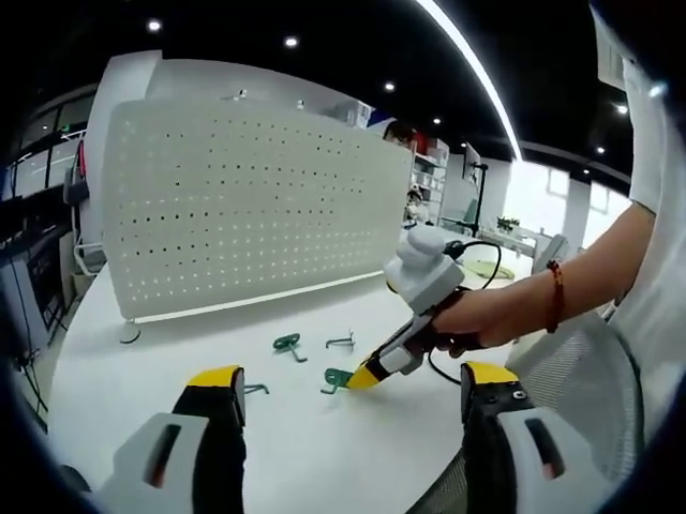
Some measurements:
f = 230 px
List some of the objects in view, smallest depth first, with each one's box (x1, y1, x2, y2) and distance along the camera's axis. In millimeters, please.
green metal hook: [320, 368, 353, 394], 259 mm
white pegboard: [103, 100, 412, 319], 304 mm
green metal hook: [272, 333, 308, 363], 314 mm
green potted plant: [497, 216, 520, 233], 3246 mm
white shelving unit: [412, 143, 446, 225], 4015 mm

